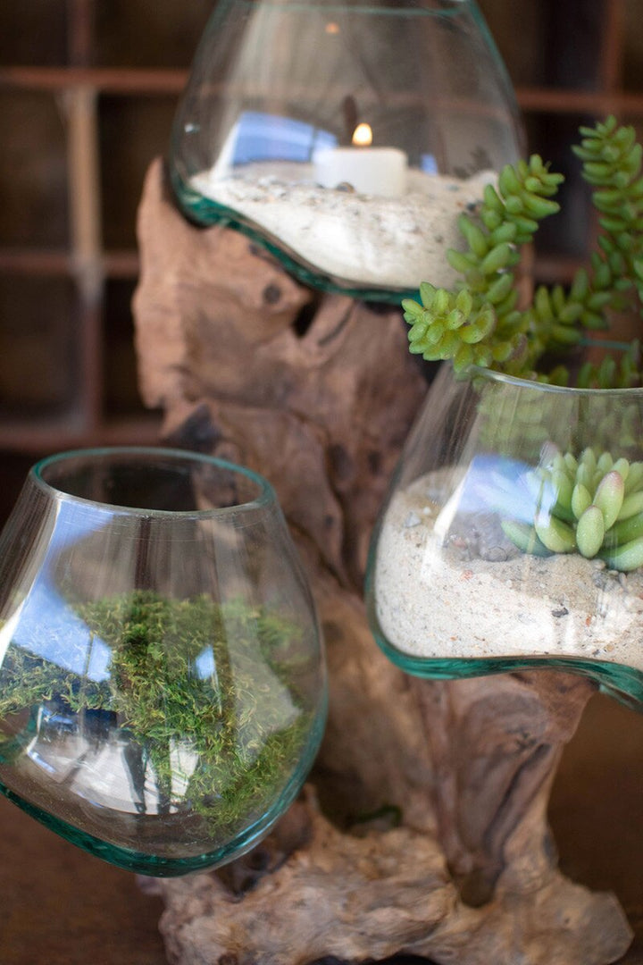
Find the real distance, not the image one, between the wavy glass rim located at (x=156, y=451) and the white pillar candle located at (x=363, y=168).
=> Taking depth into account, the wavy glass rim located at (x=156, y=451) and the white pillar candle located at (x=363, y=168) are 139 millimetres apart.
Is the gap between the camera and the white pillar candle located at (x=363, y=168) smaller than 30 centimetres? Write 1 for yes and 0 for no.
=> 0
